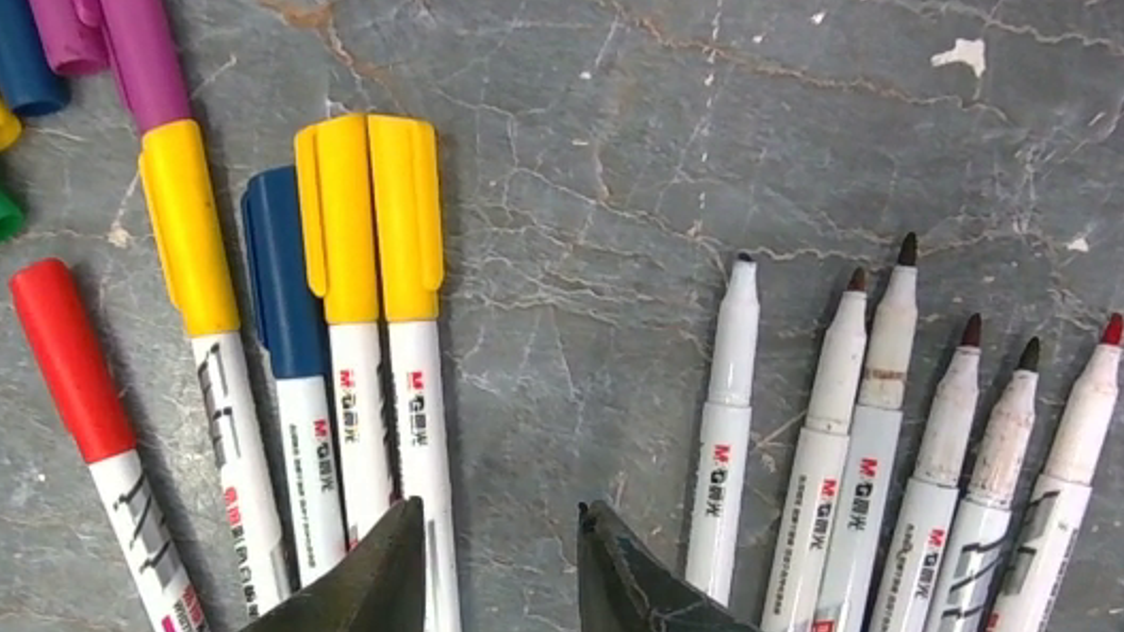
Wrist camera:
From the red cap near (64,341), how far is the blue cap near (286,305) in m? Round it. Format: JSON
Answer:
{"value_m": 0.05}
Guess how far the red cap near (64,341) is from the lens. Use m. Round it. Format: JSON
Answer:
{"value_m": 0.17}
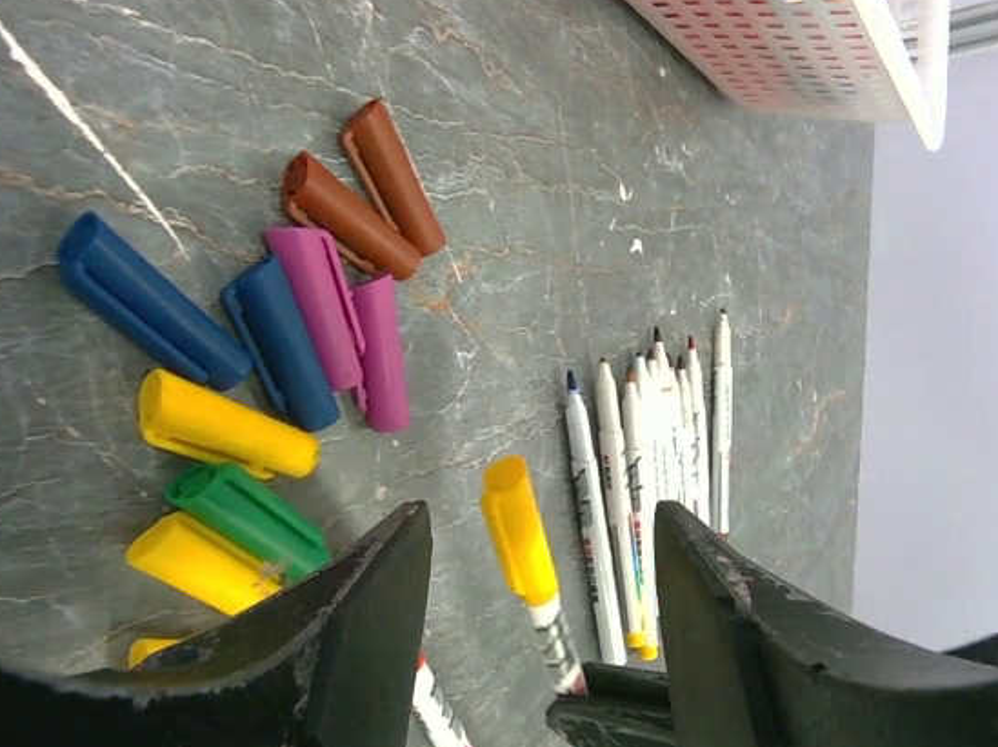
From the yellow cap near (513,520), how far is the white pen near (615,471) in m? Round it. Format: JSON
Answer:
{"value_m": 0.13}
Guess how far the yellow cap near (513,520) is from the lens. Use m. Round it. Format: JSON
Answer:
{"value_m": 0.17}
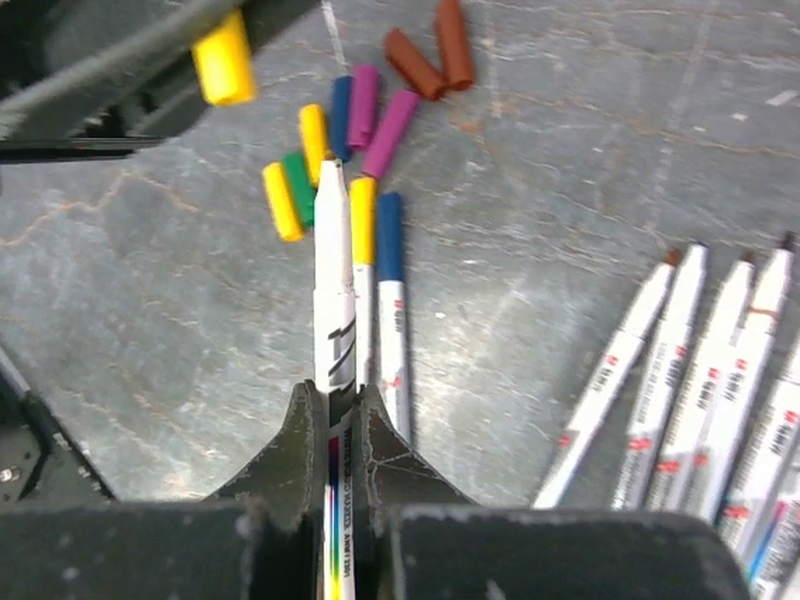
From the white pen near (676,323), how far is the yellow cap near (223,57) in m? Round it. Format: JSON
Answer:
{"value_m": 0.18}
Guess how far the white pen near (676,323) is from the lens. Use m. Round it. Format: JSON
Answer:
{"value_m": 0.20}
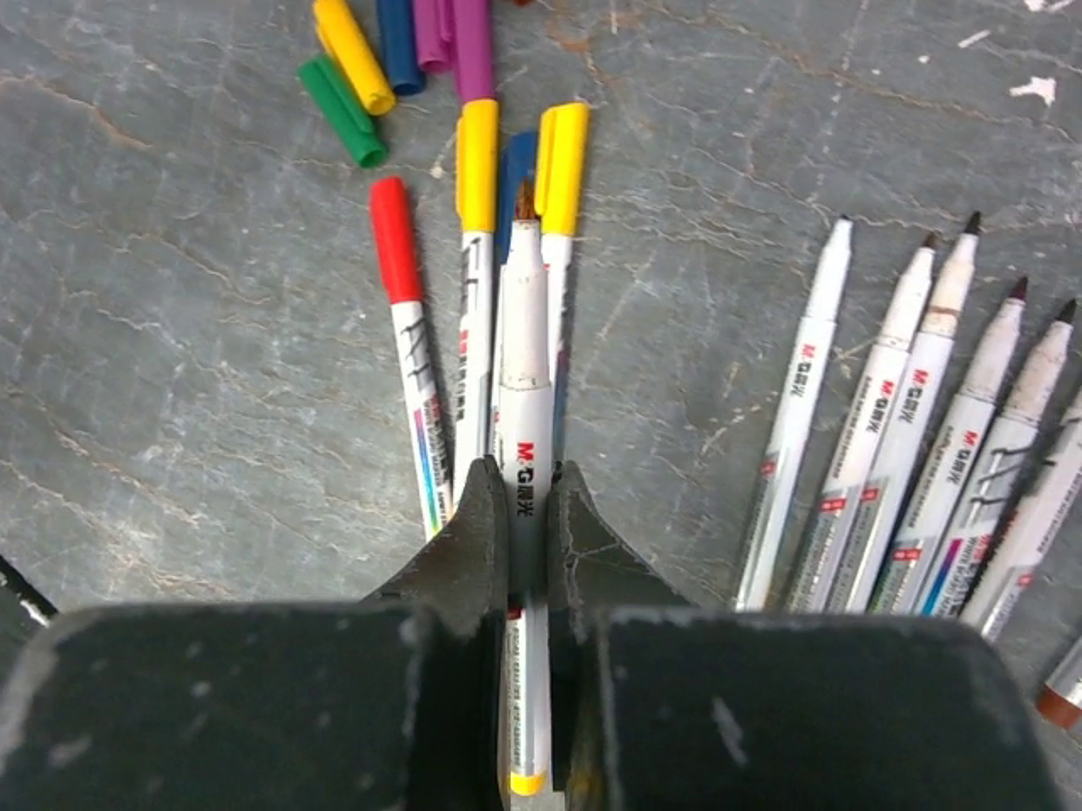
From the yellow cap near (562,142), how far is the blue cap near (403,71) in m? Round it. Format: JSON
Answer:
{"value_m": 0.06}
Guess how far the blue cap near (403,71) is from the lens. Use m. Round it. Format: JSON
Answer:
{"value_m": 0.21}
